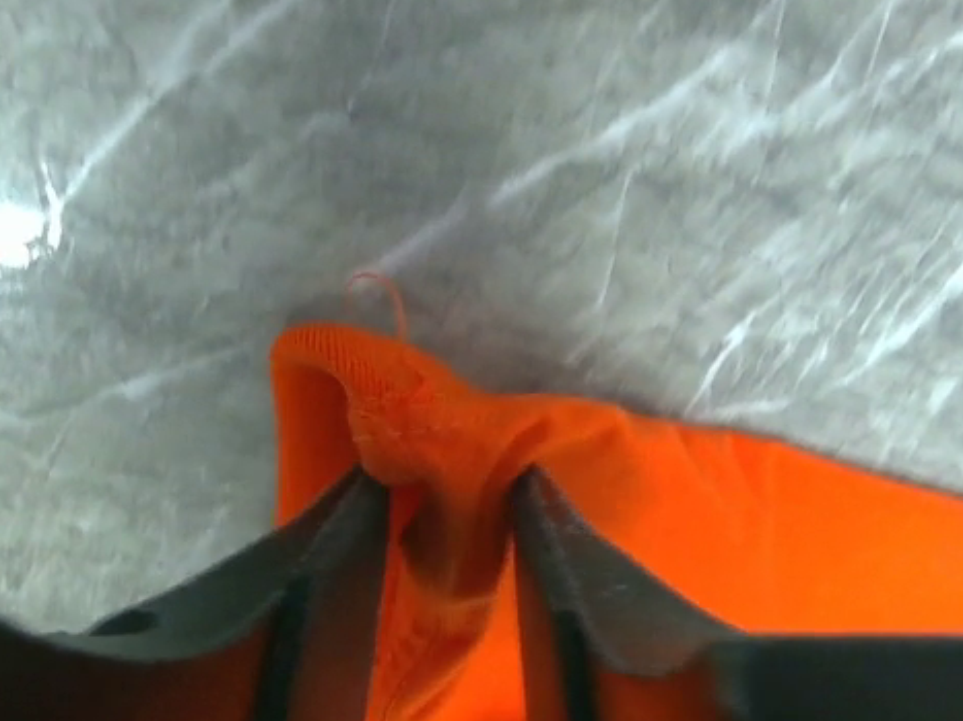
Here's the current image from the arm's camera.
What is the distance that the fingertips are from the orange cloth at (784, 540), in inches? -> The orange cloth lies roughly 4.2 inches from the fingertips.
